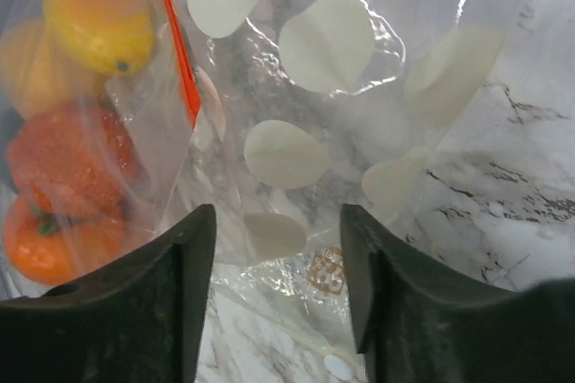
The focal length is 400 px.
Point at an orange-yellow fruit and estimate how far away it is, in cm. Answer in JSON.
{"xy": [96, 2], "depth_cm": 25.1}
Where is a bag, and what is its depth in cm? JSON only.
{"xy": [346, 33], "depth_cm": 20.4}
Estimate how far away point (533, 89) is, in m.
0.156
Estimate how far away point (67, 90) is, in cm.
27.7
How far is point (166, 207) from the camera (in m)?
0.295
